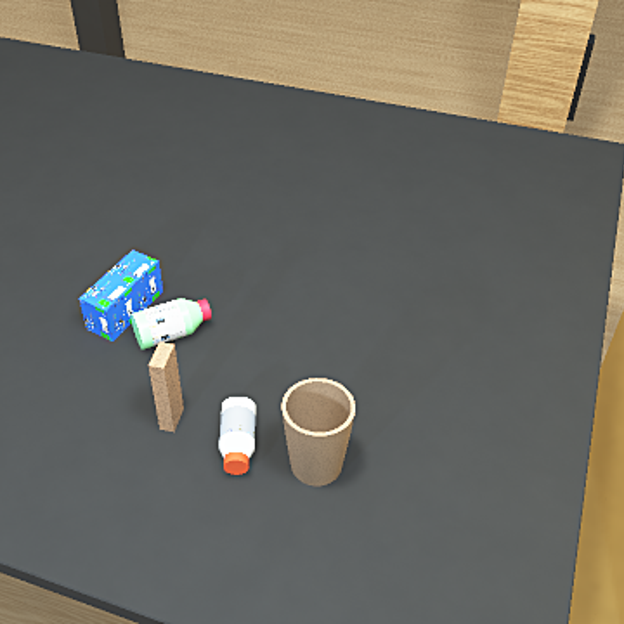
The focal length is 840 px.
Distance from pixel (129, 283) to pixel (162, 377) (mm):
228
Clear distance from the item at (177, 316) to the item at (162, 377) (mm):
97
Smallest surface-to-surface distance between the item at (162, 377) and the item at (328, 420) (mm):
145
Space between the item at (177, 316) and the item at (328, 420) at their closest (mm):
232
